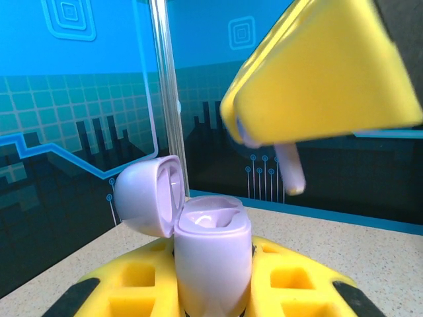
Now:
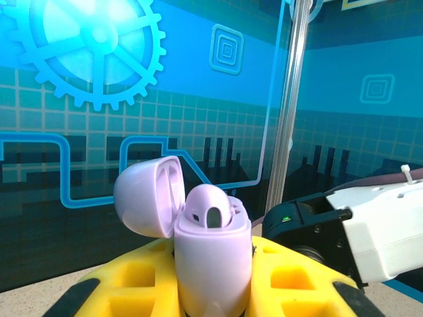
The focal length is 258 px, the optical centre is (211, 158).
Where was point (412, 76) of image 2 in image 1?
[268, 16]
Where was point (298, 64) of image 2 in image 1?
[163, 19]
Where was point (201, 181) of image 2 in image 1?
[89, 173]
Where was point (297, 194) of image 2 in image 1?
[198, 155]
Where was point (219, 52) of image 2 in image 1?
[59, 15]
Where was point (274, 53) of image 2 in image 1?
[133, 9]
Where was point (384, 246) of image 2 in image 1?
hidden
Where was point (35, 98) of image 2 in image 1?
out of view
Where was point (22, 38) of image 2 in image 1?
out of view
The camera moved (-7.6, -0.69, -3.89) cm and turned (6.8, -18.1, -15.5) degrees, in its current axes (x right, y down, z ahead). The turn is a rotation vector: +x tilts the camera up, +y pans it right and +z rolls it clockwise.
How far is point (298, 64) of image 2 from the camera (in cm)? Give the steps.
Same point in image 1: (163, 19)
Lens distortion: small
With the camera's turn undone = (163, 19) rotated by (-6.8, 18.1, 15.5) degrees = (278, 58)
Disparity in x = 278 - 298 = -20 px
Pixels from centre = 278 - 211 = 67 px
Depth = (focal length * move right - pixels from centre * move ahead) / disparity = (258 * (-7.6) - 67 * (-3.89)) / (-20) = (-1960.8 - (-260.63)) / (-20) = -1700.17 / (-20) = 85.0 cm
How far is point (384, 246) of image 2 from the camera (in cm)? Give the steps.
Same point in image 1: hidden, so can't triangulate
Depth: about 17.0 cm
